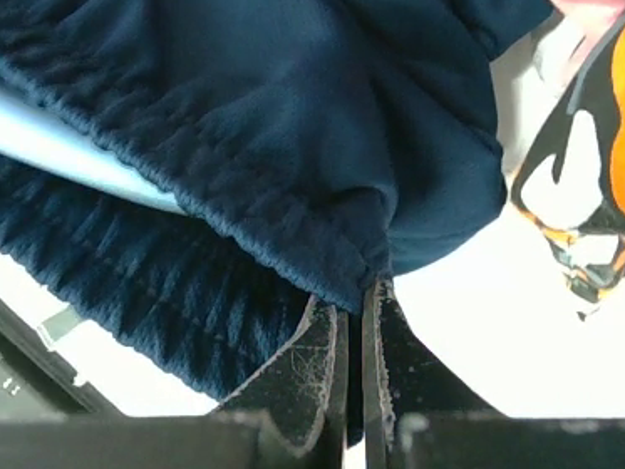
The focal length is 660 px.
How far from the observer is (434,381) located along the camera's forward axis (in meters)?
0.088

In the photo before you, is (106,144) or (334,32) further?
(334,32)

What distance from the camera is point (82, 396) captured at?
36.1cm

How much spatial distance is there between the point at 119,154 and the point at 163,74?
1.29 inches

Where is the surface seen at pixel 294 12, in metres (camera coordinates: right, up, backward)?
(-0.005, 0.063, -0.185)

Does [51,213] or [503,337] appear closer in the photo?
[51,213]

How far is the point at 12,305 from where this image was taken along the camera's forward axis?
351mm

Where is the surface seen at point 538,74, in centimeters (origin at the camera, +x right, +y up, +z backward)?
(9.2, 6.5, -25.8)

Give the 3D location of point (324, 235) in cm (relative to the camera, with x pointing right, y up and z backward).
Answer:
(0.3, 0.0, -14.6)

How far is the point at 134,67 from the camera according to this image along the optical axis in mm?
160

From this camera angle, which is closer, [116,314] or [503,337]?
[116,314]

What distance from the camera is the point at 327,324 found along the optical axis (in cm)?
11.4

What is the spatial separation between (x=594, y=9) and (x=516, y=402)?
0.734 feet

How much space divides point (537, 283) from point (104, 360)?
0.219 meters

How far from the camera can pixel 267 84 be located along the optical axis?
0.168 m

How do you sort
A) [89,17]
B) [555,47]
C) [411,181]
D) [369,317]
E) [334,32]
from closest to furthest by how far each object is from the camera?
[369,317] → [89,17] → [334,32] → [411,181] → [555,47]

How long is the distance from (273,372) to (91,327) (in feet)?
0.883

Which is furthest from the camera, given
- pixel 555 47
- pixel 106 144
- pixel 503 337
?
pixel 503 337

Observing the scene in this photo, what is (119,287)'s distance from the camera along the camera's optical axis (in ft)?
0.571

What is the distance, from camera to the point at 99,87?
0.493 feet

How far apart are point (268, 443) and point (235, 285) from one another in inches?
5.50

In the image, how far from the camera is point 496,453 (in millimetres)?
33
